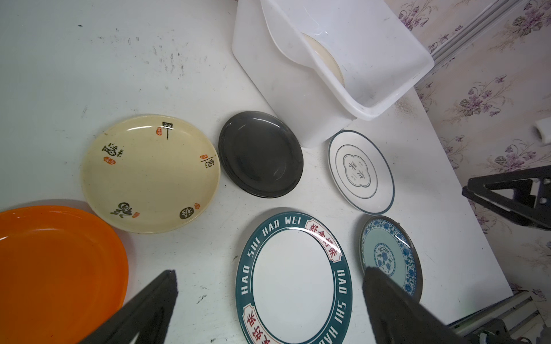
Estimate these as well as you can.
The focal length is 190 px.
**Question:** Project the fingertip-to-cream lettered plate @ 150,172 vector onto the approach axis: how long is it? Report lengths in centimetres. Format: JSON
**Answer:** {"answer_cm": 16.6}

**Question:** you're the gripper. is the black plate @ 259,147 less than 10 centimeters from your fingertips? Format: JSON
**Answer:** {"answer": false}

